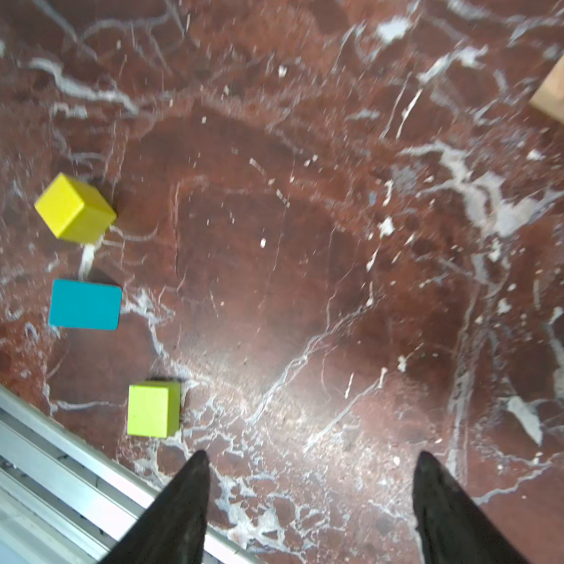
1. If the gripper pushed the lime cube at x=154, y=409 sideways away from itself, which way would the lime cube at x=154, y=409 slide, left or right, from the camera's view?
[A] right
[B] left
B
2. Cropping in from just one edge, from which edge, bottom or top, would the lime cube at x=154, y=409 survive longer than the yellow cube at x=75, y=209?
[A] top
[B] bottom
A
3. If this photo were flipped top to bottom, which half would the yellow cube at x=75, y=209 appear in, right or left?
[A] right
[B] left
B
